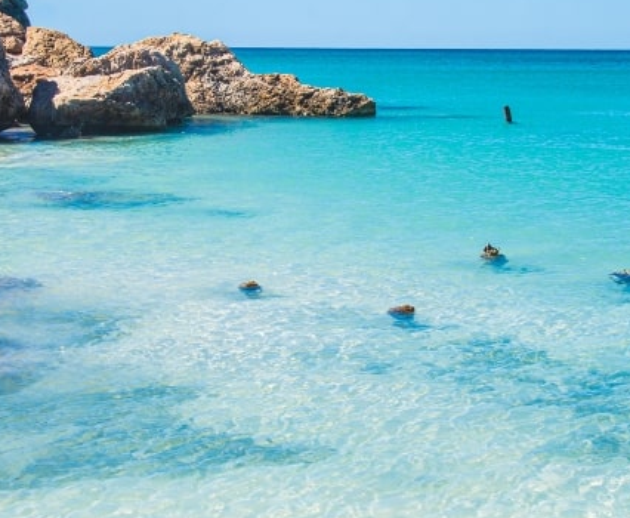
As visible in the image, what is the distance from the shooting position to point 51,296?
31.9ft

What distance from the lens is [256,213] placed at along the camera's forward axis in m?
14.5

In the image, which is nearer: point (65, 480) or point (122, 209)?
point (65, 480)

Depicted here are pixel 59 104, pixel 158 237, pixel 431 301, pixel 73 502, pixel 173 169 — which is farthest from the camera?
pixel 59 104

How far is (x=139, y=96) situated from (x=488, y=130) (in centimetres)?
899

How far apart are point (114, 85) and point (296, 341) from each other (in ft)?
58.4

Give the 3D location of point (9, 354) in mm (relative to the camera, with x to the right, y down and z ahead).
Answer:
(-2174, 680, 7984)

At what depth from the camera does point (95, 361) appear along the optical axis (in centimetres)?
796

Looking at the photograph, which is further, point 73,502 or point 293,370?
point 293,370

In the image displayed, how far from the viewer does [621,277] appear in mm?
10822

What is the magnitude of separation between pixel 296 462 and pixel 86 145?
17.5 meters

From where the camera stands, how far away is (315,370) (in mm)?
7911

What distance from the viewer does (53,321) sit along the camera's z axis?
29.2ft

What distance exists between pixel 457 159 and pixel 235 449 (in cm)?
1558

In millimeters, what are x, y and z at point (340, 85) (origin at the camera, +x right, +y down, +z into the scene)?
(1398, -9358, 60542)

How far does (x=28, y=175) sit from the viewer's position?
17804 mm

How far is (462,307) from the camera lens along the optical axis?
32.0ft

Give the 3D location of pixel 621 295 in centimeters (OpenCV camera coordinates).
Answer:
(274, 32, 1029)

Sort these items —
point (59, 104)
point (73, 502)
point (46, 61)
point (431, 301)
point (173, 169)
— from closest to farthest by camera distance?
point (73, 502) → point (431, 301) → point (173, 169) → point (59, 104) → point (46, 61)

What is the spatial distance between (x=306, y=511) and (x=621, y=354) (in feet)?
11.8

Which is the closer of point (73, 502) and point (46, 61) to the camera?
point (73, 502)

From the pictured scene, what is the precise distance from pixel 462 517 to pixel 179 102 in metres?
23.0

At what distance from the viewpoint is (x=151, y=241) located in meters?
12.3
